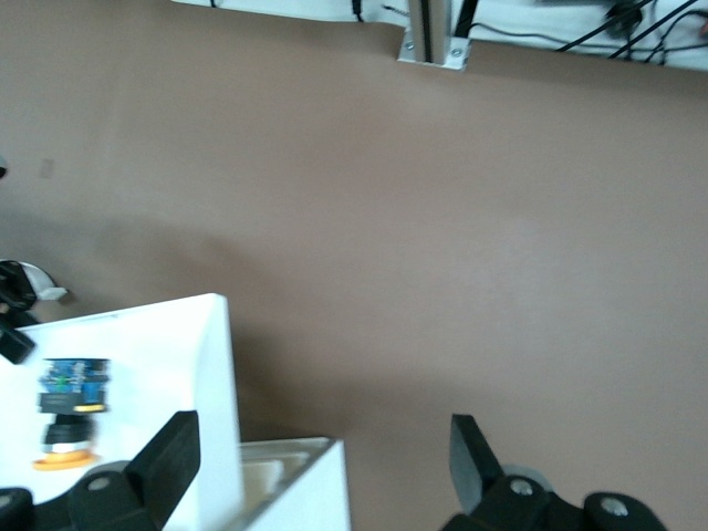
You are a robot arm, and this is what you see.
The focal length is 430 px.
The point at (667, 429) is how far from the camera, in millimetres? About 431mm.
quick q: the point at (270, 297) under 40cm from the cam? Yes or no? No.
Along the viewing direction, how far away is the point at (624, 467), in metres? About 0.435m.
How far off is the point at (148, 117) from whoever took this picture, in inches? About 23.9in.
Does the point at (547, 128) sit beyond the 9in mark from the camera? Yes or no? Yes.
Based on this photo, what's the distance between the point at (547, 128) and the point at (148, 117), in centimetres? About 53.4cm.
